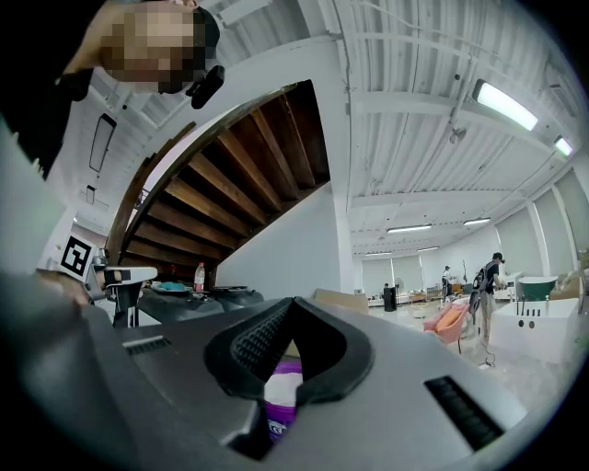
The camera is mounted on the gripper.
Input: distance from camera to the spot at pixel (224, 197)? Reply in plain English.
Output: The camera sees the spot at pixel (224, 197) at a depth of 1198 mm.
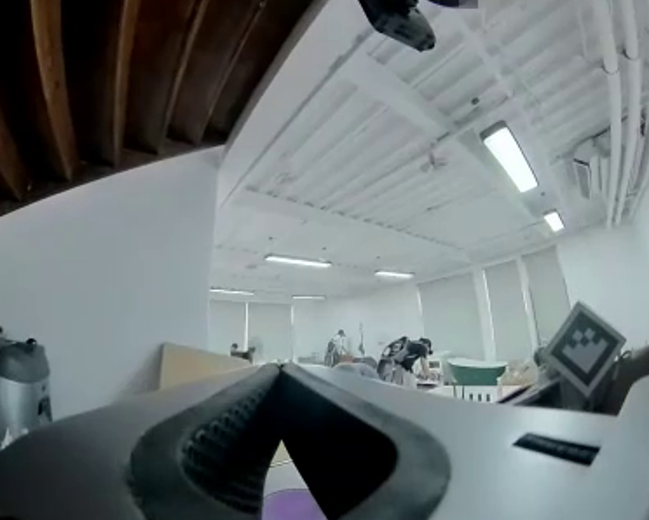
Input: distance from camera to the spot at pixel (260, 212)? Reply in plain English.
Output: The camera sees the spot at pixel (260, 212) at a depth of 2730 mm.
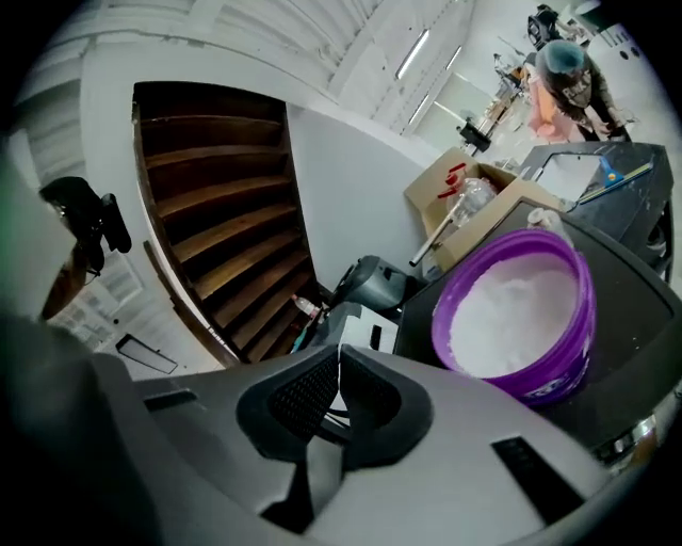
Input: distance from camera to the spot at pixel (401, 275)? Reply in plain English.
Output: The camera sees the spot at pixel (401, 275) at a depth of 1313 mm.
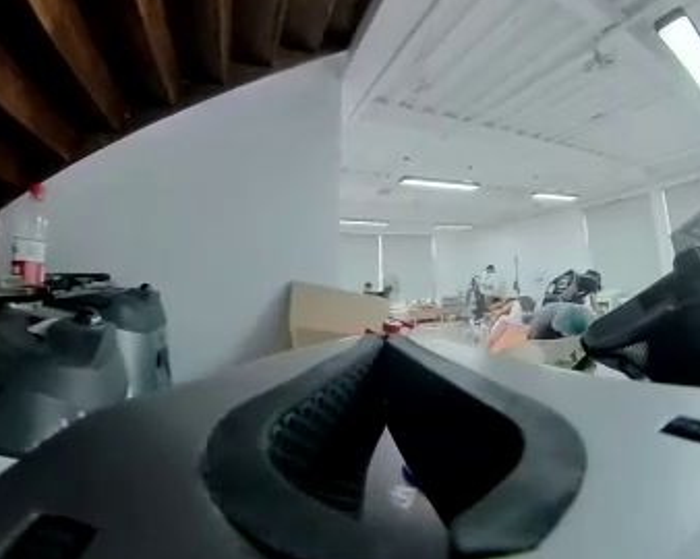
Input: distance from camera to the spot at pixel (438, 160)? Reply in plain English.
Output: The camera sees the spot at pixel (438, 160) at a depth of 3546 mm.
